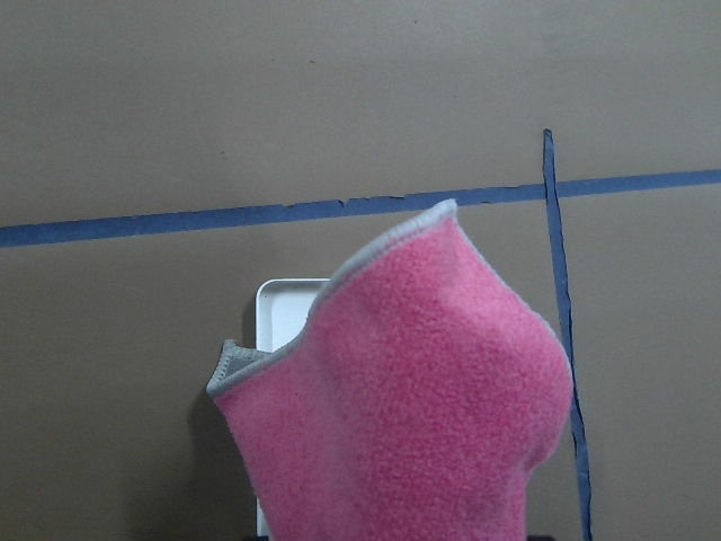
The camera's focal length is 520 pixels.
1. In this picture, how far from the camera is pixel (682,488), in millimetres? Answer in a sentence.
Measured from the camera, pixel (682,488) is 353 mm away.
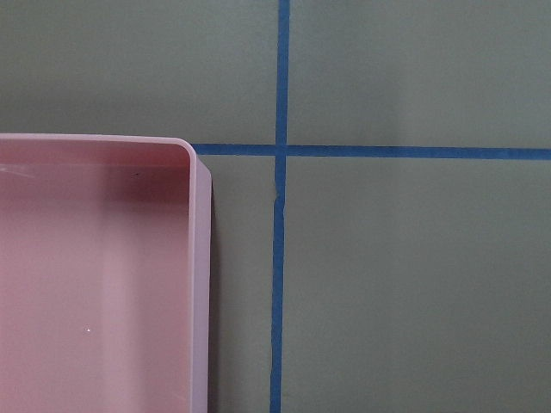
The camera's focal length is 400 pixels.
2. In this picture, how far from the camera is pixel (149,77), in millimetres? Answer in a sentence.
Measured from the camera, pixel (149,77) is 369 mm away.
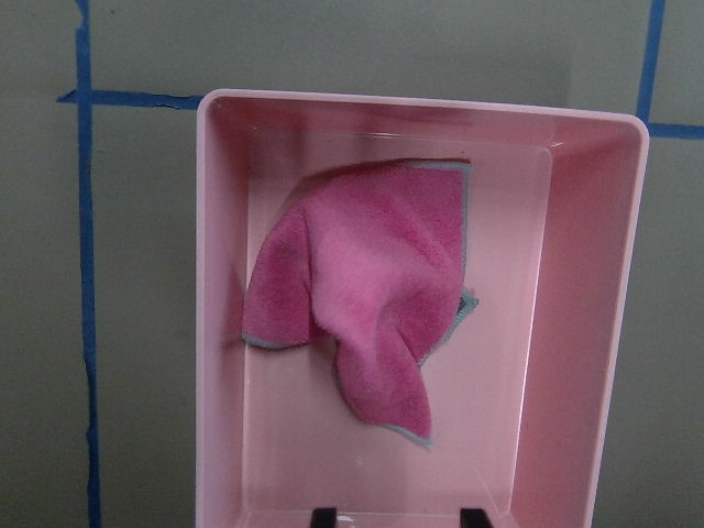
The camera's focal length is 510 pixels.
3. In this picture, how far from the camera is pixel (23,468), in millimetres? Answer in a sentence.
Measured from the camera, pixel (23,468) is 404 mm away.
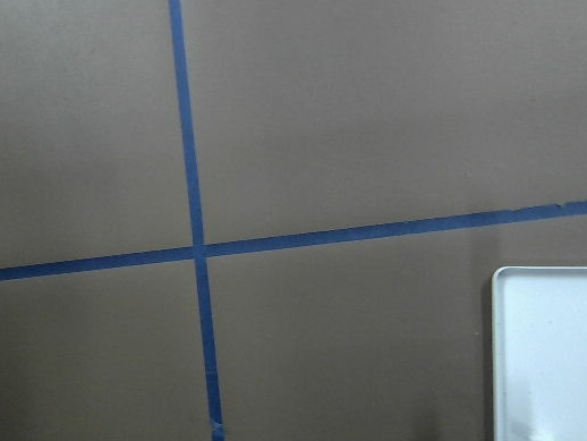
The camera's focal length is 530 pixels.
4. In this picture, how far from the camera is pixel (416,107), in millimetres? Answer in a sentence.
Measured from the camera, pixel (416,107) is 396 mm away.
